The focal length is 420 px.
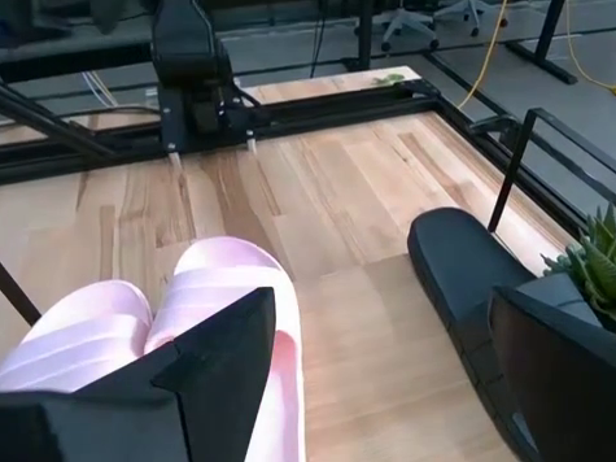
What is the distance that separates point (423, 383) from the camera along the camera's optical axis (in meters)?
0.30

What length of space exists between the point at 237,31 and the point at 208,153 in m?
3.28

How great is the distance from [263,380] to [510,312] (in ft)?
0.19

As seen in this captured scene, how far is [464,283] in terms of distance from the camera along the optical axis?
0.33 metres

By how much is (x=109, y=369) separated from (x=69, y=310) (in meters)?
0.08

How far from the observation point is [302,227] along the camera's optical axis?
49.5cm

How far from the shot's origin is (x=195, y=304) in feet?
0.94

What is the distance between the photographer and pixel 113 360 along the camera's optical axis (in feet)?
0.86

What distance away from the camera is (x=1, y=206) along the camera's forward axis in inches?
21.52

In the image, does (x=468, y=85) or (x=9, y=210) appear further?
(x=468, y=85)

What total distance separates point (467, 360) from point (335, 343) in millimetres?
100

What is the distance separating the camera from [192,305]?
0.29 metres

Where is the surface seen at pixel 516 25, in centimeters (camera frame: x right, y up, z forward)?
(190.2, 187.5, 364.5)

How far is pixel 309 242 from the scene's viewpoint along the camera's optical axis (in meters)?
0.48

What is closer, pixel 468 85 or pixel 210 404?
pixel 210 404

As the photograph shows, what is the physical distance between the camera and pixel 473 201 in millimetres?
519

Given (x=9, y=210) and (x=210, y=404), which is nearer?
(x=210, y=404)

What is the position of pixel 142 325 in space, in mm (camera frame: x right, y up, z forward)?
(-110, -63, 293)

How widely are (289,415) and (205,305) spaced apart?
0.09 metres

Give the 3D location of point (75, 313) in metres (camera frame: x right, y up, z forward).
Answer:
(-0.161, -0.058, 0.309)

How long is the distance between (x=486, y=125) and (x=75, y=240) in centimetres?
55.8

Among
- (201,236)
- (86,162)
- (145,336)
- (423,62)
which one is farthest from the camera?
(423,62)

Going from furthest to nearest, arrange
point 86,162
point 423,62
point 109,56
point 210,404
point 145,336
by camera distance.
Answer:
point 423,62, point 109,56, point 86,162, point 145,336, point 210,404
